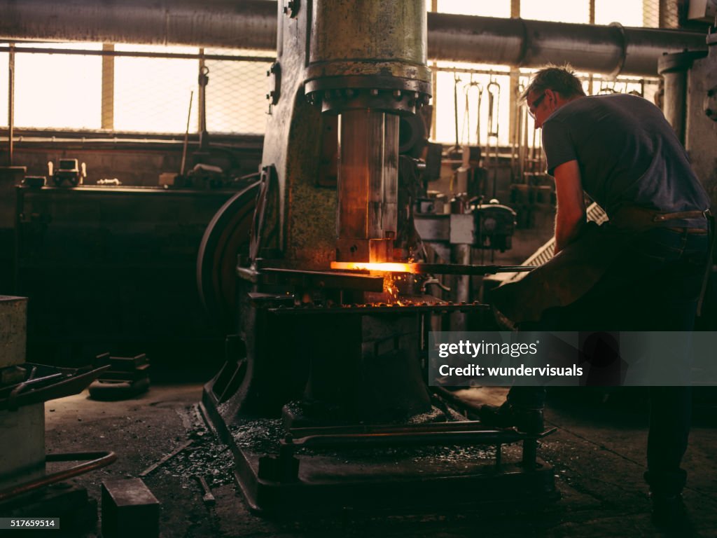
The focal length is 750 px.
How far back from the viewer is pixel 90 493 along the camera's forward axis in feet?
8.63

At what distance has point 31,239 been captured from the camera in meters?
5.30

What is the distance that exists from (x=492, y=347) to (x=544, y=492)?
2693 mm

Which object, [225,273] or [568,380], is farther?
[225,273]

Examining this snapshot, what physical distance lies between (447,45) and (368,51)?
321 centimetres

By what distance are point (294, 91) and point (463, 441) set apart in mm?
1600

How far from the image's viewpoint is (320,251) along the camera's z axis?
3254mm

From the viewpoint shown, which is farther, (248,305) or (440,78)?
(440,78)

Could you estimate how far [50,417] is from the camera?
3799 mm

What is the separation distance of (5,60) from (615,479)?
582 centimetres

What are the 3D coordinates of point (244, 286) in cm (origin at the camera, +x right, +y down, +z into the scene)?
(-56, 9, 368)

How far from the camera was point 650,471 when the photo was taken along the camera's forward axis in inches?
94.3

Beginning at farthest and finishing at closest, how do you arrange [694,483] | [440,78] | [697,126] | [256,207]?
[440,78]
[697,126]
[256,207]
[694,483]

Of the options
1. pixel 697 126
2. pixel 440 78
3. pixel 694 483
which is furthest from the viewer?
pixel 440 78

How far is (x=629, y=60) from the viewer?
611 centimetres

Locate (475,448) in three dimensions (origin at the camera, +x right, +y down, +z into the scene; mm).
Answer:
(450, 689, 2881)

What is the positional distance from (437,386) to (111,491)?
2017 mm

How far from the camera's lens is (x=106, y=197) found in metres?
5.42

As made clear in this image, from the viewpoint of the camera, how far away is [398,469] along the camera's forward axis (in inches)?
102

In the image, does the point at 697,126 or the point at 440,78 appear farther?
the point at 440,78

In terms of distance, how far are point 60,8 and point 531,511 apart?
4.52 metres

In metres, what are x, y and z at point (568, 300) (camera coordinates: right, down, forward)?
(0.67, 0.10, 2.38)

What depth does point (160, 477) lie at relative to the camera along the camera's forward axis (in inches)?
111
